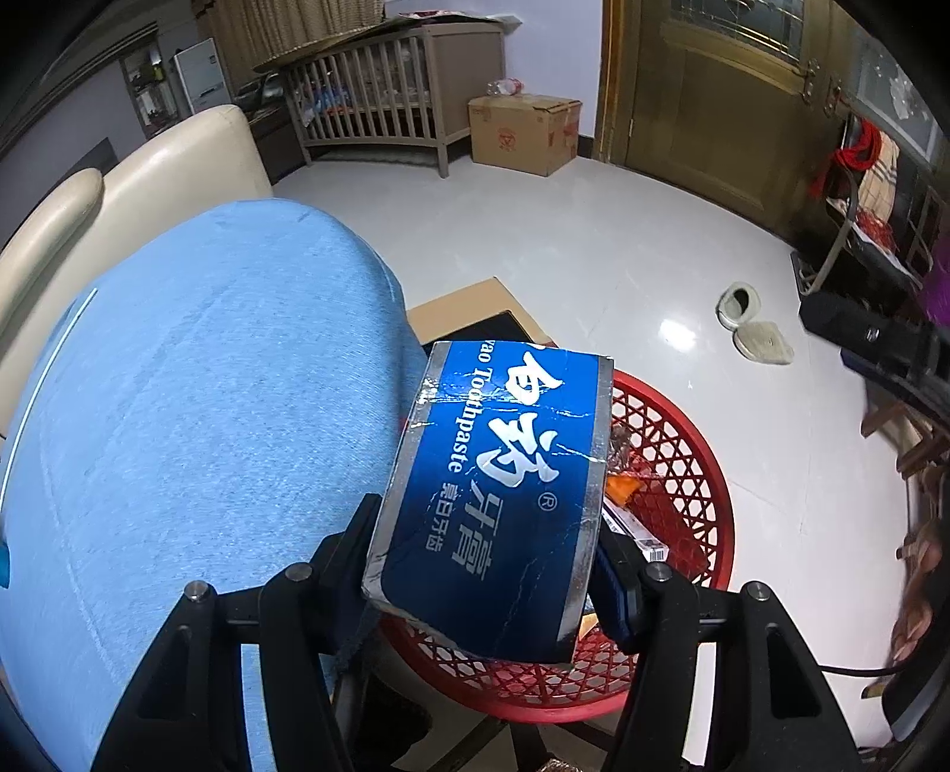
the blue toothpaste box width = 2 in
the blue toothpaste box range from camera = 3 in
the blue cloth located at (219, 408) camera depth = 8 in
